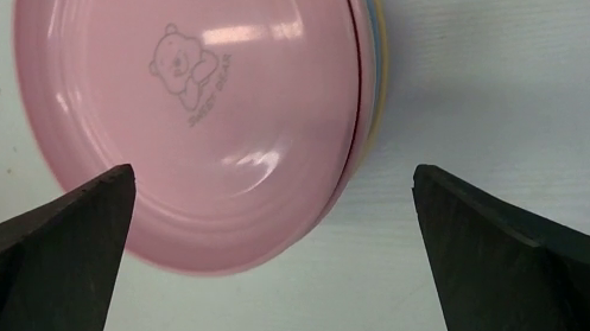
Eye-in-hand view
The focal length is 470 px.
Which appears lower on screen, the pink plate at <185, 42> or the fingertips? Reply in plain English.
In the shot, the fingertips appear lower than the pink plate at <185, 42>.
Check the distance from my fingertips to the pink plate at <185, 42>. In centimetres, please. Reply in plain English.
The distance from the fingertips to the pink plate at <185, 42> is 11.1 centimetres.
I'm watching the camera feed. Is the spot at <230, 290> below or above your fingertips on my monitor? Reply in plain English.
The spot at <230, 290> appears below the fingertips in the image.
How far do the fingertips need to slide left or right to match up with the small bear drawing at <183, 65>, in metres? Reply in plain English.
The sideways correction needed to align the end effector with the small bear drawing at <183, 65> is 0.045 metres to the left.
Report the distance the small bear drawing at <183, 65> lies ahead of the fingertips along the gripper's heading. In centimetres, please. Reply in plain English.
Only counting the approach direction, the small bear drawing at <183, 65> is forward of the fingertip plane by 9.3 centimetres.
